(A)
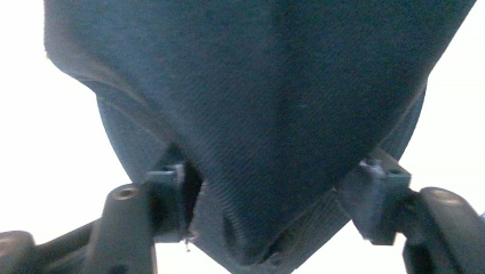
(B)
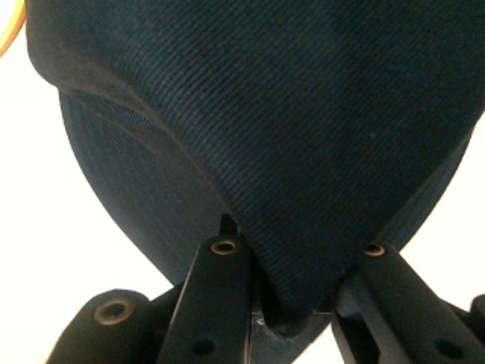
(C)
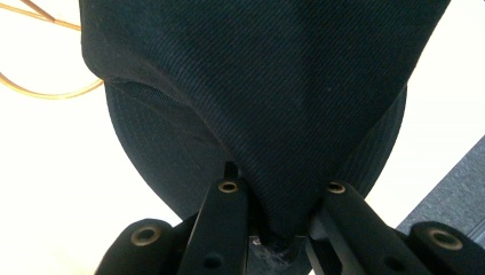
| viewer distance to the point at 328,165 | 3 inches |
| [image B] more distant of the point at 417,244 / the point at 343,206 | the point at 417,244 |
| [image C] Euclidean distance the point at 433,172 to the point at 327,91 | 11 inches |
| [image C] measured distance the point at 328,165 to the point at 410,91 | 10 inches |
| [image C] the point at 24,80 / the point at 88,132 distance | 3 inches |
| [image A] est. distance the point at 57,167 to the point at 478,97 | 13 inches |
